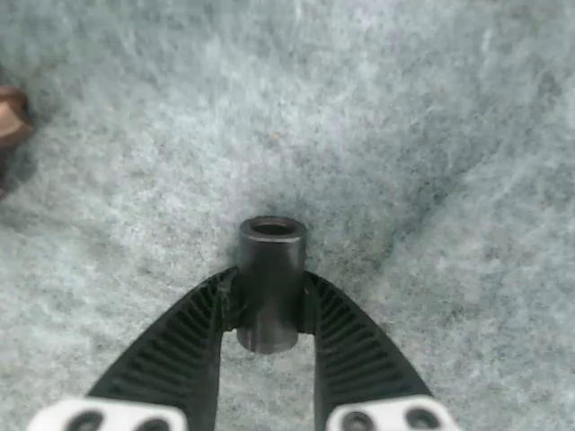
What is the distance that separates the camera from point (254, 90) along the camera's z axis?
105 millimetres

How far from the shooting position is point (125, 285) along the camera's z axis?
12.0 cm

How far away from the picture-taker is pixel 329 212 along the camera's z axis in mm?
114

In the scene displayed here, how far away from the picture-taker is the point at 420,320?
0.409ft

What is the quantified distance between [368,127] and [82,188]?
79 mm

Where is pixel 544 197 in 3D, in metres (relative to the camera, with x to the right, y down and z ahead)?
(0.073, -0.004, 0.114)

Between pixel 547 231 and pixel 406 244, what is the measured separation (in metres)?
0.040

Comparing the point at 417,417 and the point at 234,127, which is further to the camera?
the point at 234,127

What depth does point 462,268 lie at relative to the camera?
12.0cm

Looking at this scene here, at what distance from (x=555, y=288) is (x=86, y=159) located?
139 mm

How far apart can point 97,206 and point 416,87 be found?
0.091 metres

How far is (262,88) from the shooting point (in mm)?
104

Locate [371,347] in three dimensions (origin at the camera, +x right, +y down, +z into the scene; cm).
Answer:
(2.0, 3.0, 9.1)

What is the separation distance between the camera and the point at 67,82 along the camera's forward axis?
103mm

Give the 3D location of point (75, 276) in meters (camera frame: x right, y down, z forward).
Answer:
(-0.061, 0.019, 0.119)

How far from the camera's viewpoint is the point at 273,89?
0.343 feet

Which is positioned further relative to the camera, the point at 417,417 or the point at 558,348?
the point at 558,348

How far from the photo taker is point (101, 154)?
0.109 meters

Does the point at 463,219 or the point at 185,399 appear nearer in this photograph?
the point at 185,399

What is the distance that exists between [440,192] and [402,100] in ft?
0.091

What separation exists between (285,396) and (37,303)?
0.266 ft
